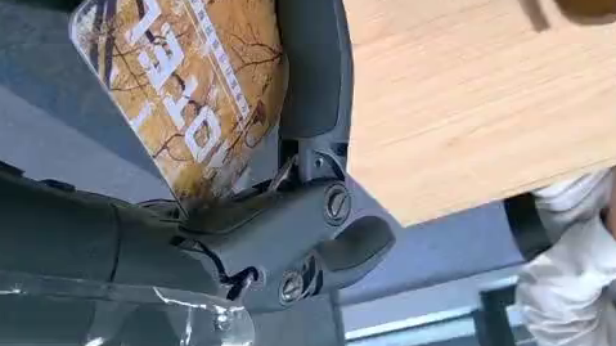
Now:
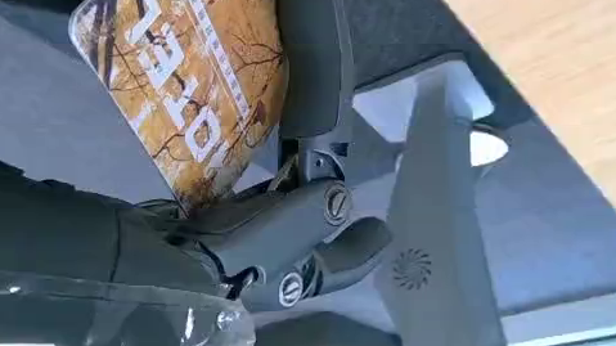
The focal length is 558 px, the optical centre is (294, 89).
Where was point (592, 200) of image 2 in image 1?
hidden
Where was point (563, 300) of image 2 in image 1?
[410, 287]
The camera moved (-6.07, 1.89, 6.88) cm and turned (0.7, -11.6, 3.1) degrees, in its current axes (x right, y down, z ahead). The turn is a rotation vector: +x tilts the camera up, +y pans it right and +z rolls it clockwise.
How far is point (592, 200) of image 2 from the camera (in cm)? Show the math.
Same point in image 1: hidden, so can't triangulate
Depth by eye ~ 206.4 cm
